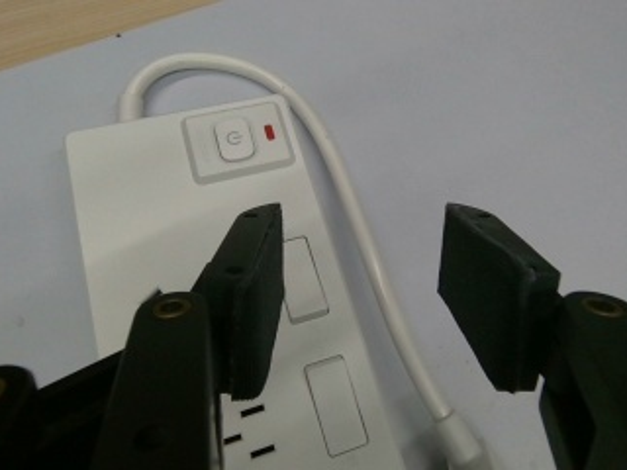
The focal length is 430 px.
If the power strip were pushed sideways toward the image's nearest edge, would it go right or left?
left

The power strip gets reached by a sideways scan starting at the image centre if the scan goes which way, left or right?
left

